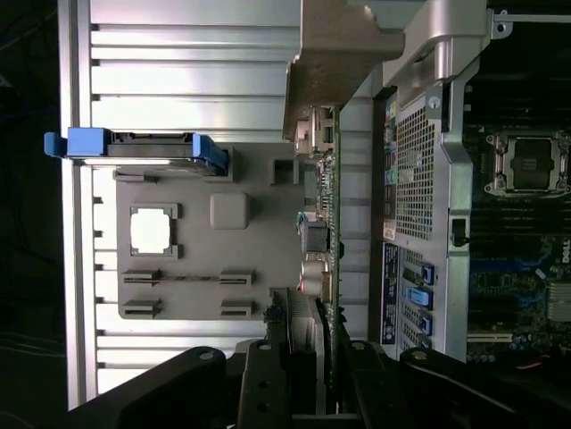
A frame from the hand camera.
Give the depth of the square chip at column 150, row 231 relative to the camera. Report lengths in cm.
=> Somewhere near 39.1 cm.
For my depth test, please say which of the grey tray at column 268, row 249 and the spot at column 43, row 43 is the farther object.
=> The spot at column 43, row 43, by depth.
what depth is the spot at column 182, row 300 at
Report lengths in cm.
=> It's roughly 41.0 cm from the lens.
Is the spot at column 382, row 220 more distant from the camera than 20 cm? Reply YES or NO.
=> YES
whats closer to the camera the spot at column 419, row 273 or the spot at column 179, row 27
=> That would be the spot at column 419, row 273.
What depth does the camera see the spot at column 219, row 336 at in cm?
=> Its depth is about 42.1 cm.
